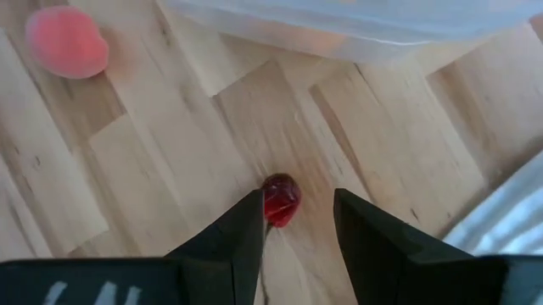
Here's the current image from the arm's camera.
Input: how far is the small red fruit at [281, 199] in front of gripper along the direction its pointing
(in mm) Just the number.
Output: 16
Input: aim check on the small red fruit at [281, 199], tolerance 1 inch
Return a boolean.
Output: true
